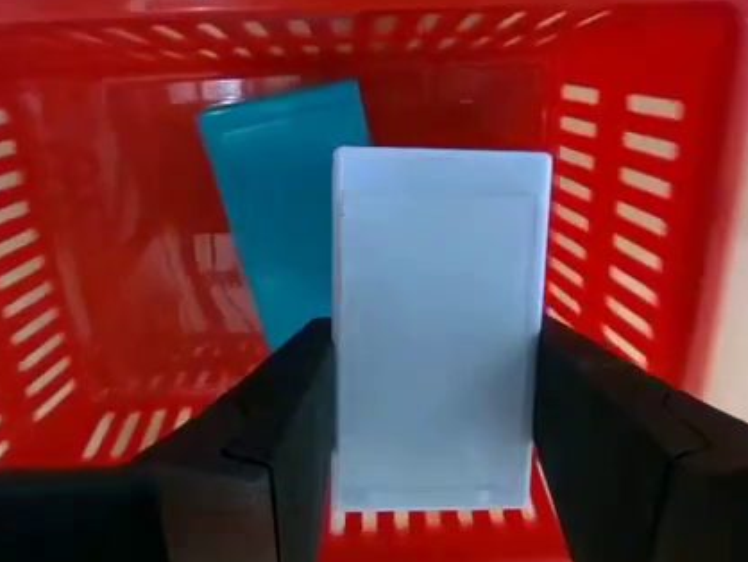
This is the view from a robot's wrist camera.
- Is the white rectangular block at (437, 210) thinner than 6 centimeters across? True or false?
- true
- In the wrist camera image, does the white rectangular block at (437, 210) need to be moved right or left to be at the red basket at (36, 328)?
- left
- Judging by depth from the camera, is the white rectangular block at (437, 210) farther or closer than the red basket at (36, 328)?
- closer
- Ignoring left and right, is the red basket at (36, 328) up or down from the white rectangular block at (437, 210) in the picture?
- down
